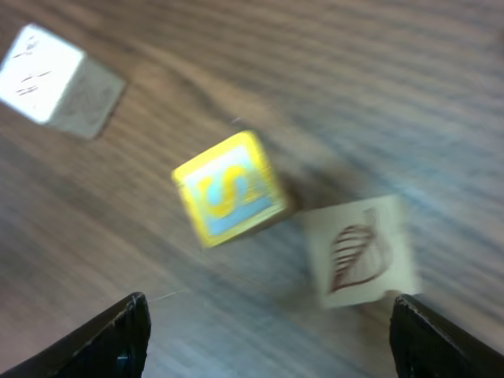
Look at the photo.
Input: Suppose two copies of the pale block @ (360,256) slid sideways at the same speed in opposite directions. Which way, right or left, is the one that exits the photo first going?
Output: right
Input: If a robot asked for the leftmost of the white block @ (50,83) and the pale block @ (360,256) picked the white block @ (50,83), did it make a mistake?
Output: no
Input: In a photo editor, should I drag the yellow-faced block @ (234,198) right or left to bring it horizontally closer to the white block @ (50,83)?
Output: left
Input: After turning the picture upside down, would the white block @ (50,83) end up nearer the bottom edge than the pale block @ (360,256)?
Output: yes
